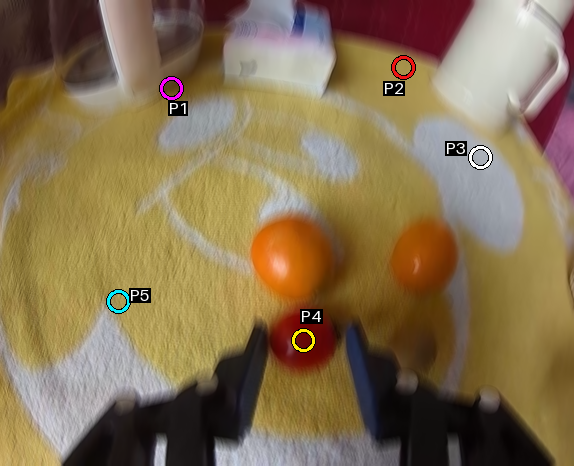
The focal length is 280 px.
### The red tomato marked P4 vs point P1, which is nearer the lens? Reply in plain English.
The red tomato marked P4, I think.

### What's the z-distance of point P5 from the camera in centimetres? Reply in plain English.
12.4 centimeters, roughly.

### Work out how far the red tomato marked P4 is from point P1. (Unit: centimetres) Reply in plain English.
Somewhere around 22.9 centimeters.

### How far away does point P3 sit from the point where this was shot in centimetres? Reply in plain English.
About 22.4 centimeters.

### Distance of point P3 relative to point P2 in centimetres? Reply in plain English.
Roughly 15.8 centimeters.

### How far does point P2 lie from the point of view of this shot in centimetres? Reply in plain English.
I'd estimate 29.1 centimeters.

